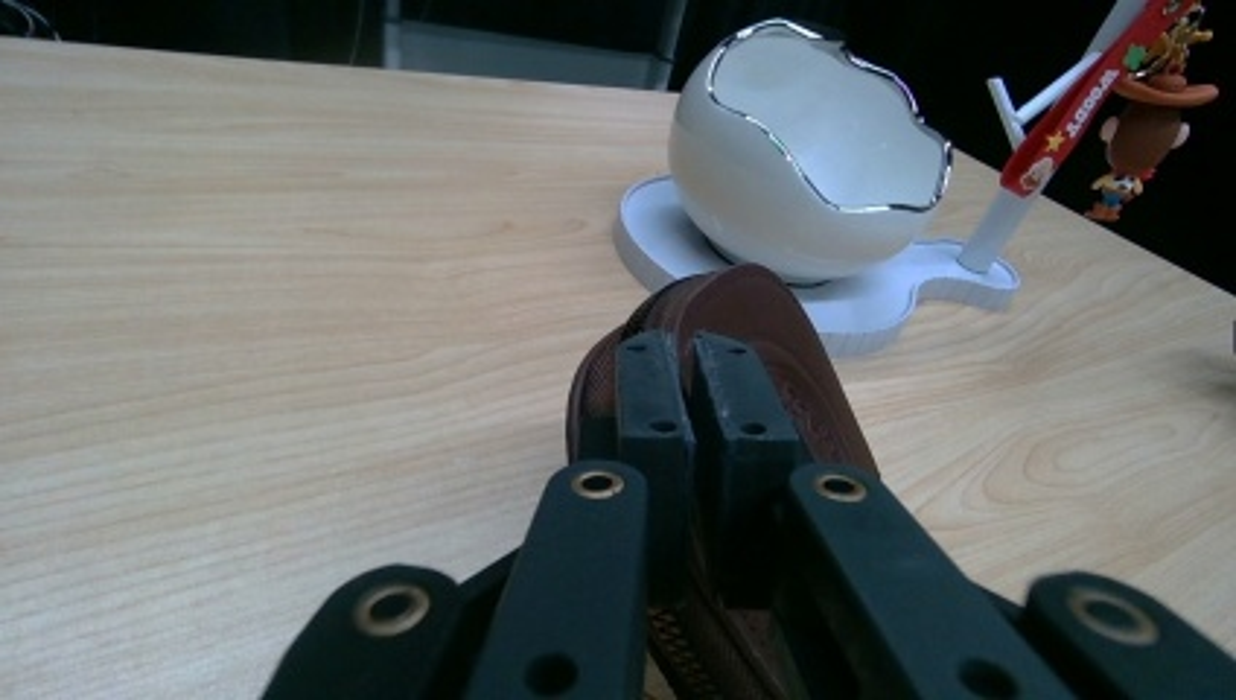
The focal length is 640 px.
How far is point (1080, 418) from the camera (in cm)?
30.9
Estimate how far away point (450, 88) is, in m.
0.475
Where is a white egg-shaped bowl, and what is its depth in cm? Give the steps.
Pixel: (779, 208)
Opposite edges: (684, 92), (923, 231)
Apparent size = sqrt((923 - 684)^2 + (231 - 92)^2) = 276 px
Actual size ≈ 12.7 cm
Distance from the camera = focal length * actual size / apparent size = 640 * 12.7 / 276 = 29.4 cm
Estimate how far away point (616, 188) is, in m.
0.401
